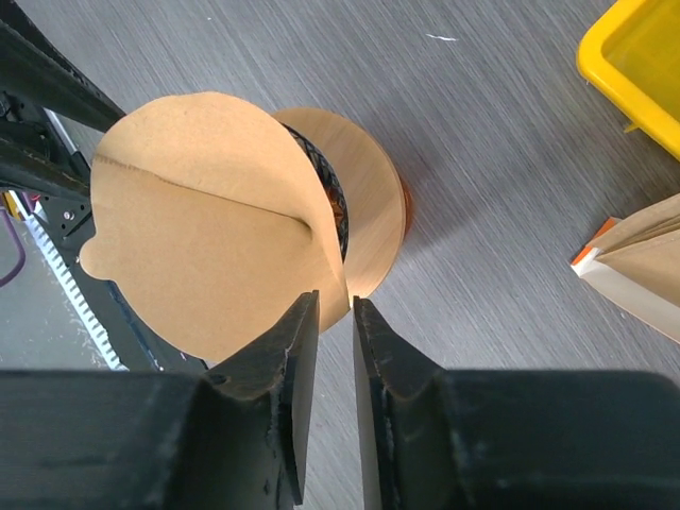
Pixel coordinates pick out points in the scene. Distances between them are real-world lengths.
- Let me check the distance from point x=427, y=30 to point x=311, y=50.
- 10.1 centimeters
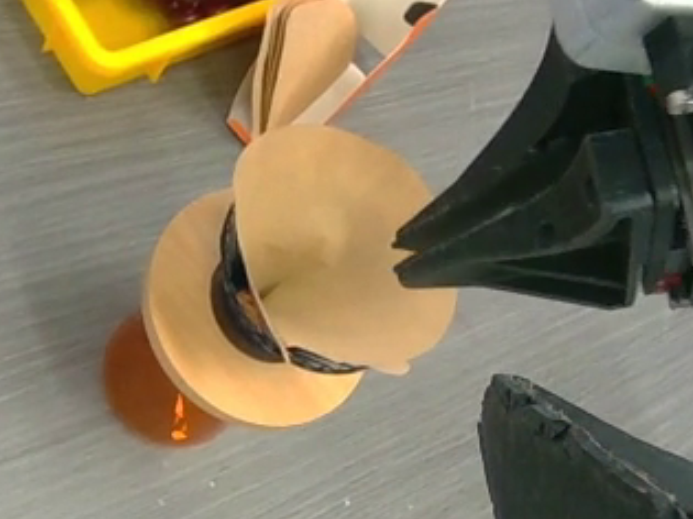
- Let me check the distance from point x=328, y=185 to point x=557, y=333.
- 38.3 centimeters
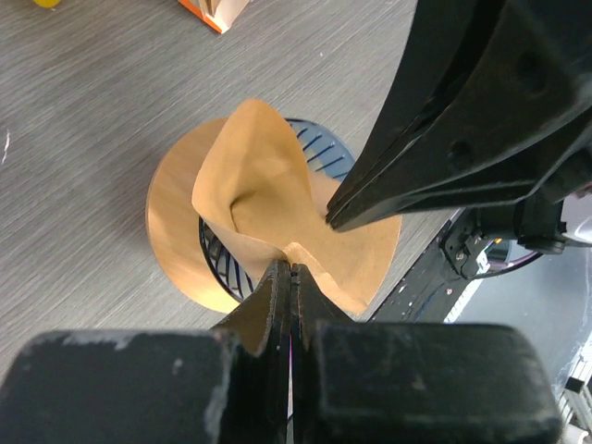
- Let me check the distance from point x=502, y=30 to point x=91, y=221.
- 31.6 centimeters
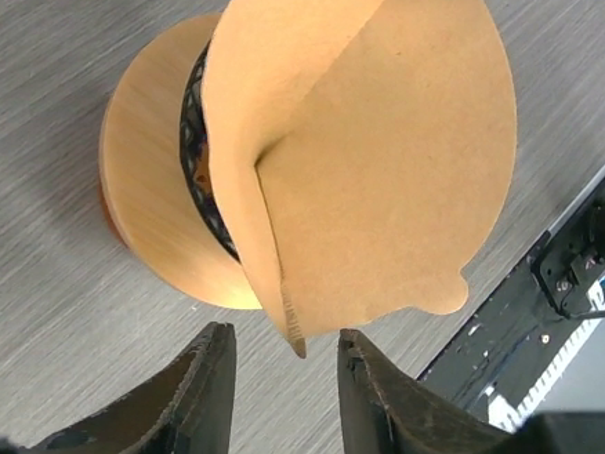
- Let me check the distance from point x=579, y=191 to point x=8, y=209.
- 51.2 centimeters
